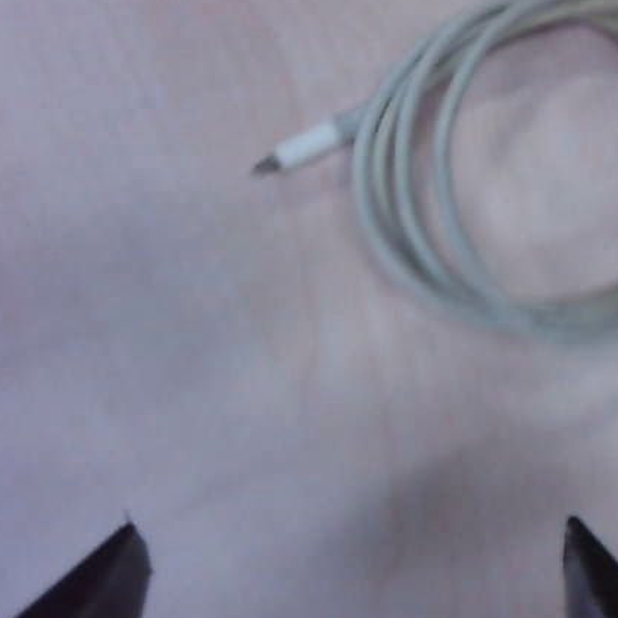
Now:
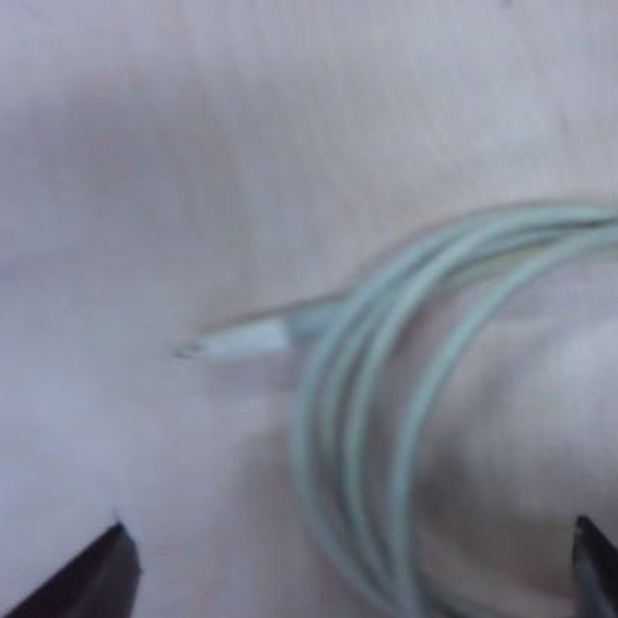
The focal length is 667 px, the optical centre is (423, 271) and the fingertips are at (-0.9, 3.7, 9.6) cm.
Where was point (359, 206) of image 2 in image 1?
[369, 35]
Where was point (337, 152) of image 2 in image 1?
out of view
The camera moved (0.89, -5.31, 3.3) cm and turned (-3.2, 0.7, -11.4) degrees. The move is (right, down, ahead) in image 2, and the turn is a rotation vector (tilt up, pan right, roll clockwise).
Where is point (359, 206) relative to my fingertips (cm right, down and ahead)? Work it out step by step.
In image 1: (369, 35)
Lens distortion: small
With the camera's turn undone = (369, 35) rotated by (3.2, -0.7, 11.4) degrees = (412, -15)
Shift in y = -15 - 206 = -221 px
Pixels from centre = -15 - 271 = -286 px
Depth = (focal length · move down - pixels from centre · move ahead) / shift = (667 · (-5.31) - (-286) · 3.3) / (-221) = (-3541.77 - (-943.8)) / (-221) = -2597.97 / (-221) = 11.8 cm
Right of the camera = (x - centre x) · depth / focal length = (359 - 423) · 11.8 / 667 = -1.1 cm
Down from the camera = (y - centre y) · depth / focal length = (206 - 271) · 11.8 / 667 = -1.1 cm
From the fingertips = (right, down, depth) - fingertips = (-1.1, -1.1, 11.8) - (-0.9, 3.7, 9.6) = (-0.2, -4.8, 2.2) cm
Between the fingers? no
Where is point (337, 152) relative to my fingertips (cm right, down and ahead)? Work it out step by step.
In image 1: out of view, so can't triangulate
Depth by eye ≈ 12.0 cm
Right of the camera = (x - centre x) · depth / focal length = (337 - 423) · 12.0 / 667 = -1.5 cm
Down from the camera = (y - centre y) · depth / focal length = (152 - 271) · 12.0 / 667 = -2.1 cm
From the fingertips = (right, down, depth) - fingertips = (-1.5, -2.1, 12.0) - (-0.9, 3.7, 9.6) = (-0.6, -5.8, 2.4) cm
Between the fingers? no
